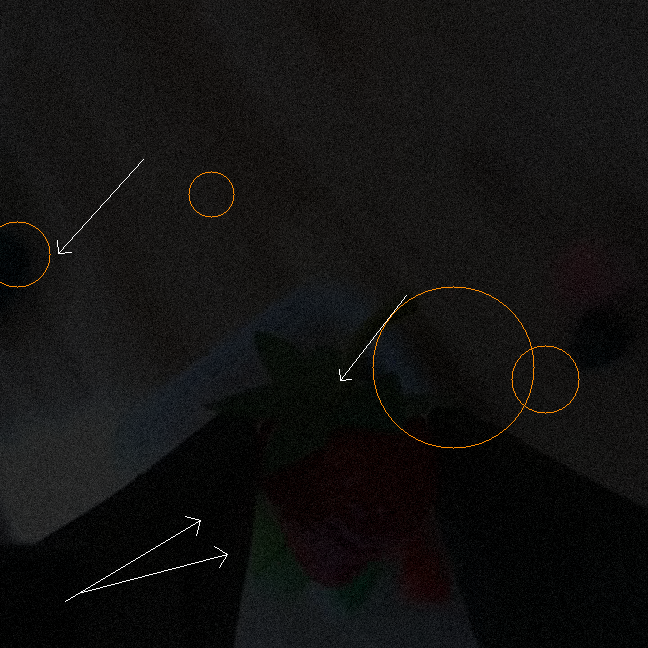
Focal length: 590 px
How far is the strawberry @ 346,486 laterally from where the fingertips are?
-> 0.3 cm to the left.
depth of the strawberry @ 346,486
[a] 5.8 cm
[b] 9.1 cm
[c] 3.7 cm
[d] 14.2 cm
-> [b]
